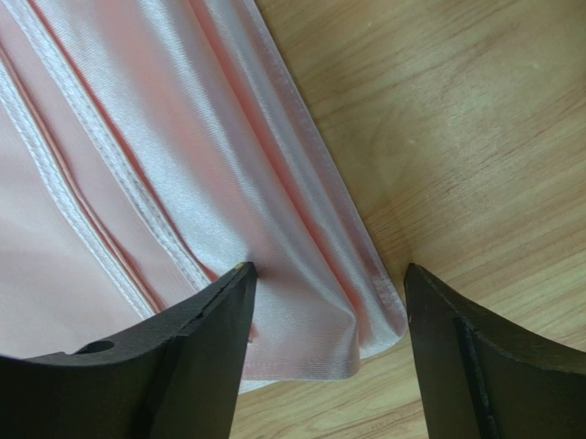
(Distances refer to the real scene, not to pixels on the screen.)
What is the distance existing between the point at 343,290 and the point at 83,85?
11.7 cm

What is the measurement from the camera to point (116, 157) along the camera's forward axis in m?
0.151

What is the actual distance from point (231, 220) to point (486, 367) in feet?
0.327

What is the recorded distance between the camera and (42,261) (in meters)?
0.173

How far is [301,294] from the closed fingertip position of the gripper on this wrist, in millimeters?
14

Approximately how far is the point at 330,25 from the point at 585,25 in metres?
0.078

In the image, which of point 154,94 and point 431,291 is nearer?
point 431,291

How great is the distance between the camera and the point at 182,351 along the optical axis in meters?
0.080

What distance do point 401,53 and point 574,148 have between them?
66 mm

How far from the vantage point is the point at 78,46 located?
5.50 inches

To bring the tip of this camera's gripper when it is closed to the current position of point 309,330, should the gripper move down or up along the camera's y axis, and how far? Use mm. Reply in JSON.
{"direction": "down", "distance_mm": 23}

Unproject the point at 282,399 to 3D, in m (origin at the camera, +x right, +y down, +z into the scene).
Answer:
(-0.004, 0.082, 0.180)

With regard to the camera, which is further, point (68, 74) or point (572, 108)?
point (68, 74)

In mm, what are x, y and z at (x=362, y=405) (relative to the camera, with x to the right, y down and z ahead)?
(31, 84, 175)

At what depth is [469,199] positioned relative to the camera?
0.135m

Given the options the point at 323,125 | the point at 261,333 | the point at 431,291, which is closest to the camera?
the point at 431,291

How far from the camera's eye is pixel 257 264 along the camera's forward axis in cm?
15.0

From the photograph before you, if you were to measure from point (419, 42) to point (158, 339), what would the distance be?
0.111 m

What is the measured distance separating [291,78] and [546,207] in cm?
9.9

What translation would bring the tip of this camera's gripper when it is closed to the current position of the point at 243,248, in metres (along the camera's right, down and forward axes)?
(-0.032, -0.010, 0.000)

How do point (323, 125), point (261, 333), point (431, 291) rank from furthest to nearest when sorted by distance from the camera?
point (261, 333) > point (323, 125) > point (431, 291)

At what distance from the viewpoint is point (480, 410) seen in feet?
0.239

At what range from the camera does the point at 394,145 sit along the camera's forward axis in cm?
13.3

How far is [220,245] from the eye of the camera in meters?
0.151

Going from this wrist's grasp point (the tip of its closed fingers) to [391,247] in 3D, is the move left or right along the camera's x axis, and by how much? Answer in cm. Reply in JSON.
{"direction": "right", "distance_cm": 2.3}

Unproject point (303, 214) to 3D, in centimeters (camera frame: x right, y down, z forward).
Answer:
(0.4, -0.2, 14.2)

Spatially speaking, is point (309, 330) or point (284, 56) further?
point (309, 330)
